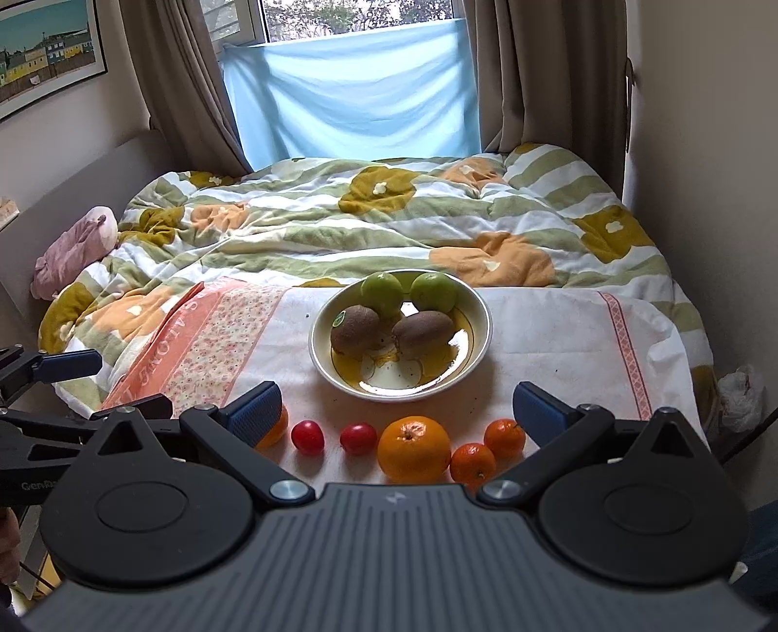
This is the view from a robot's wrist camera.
What's the distance to the kiwi at 419,334 from the camera position?
=> 14.6 inches.
how wide the kiwi at 419,334 is?
=> 1.7 inches.
How long is the kiwi at 419,334 at its longest point?
=> 2.6 inches.
